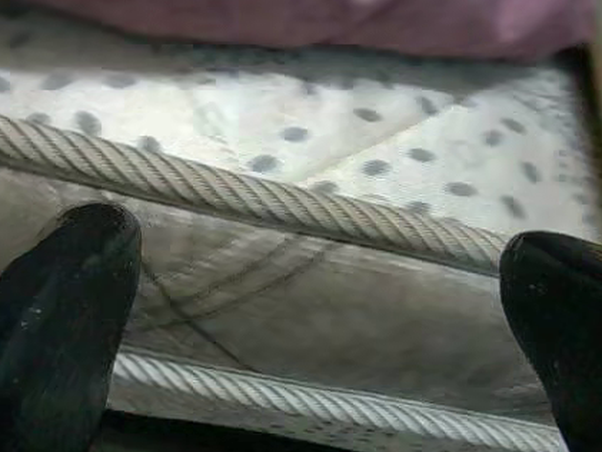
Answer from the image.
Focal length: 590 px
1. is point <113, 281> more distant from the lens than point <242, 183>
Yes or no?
no
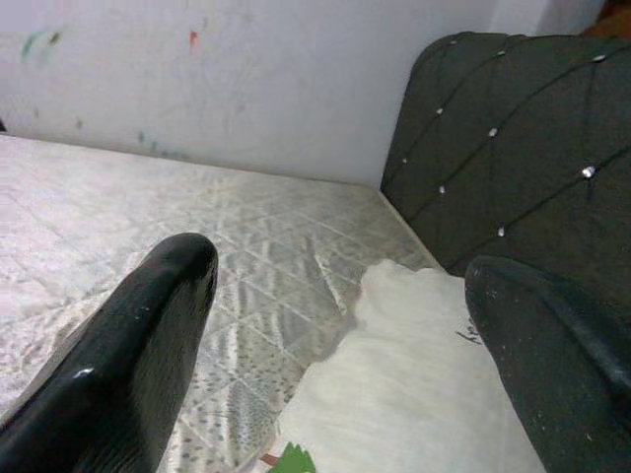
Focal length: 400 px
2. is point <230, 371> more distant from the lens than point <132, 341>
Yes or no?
yes
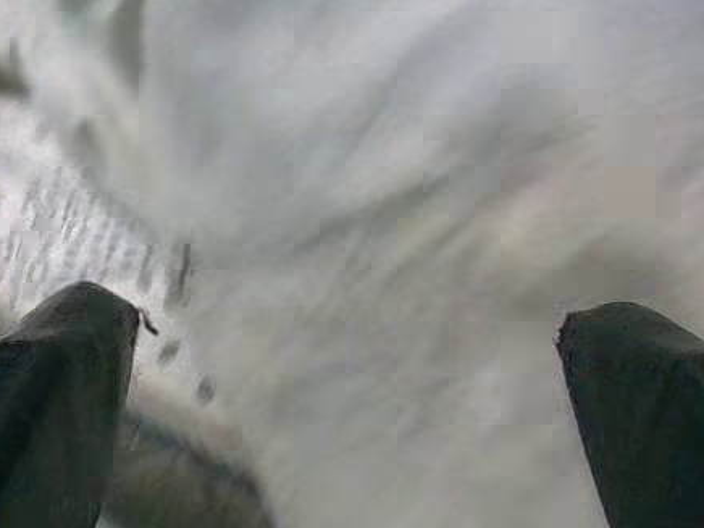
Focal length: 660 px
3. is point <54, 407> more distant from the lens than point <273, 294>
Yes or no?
no
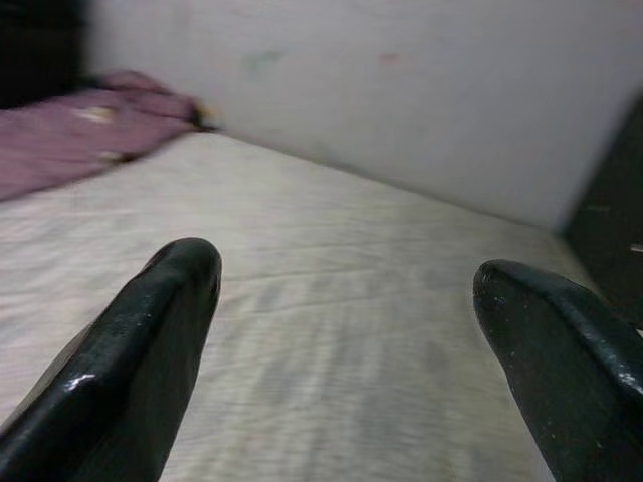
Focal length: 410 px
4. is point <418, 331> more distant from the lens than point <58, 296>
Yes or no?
yes
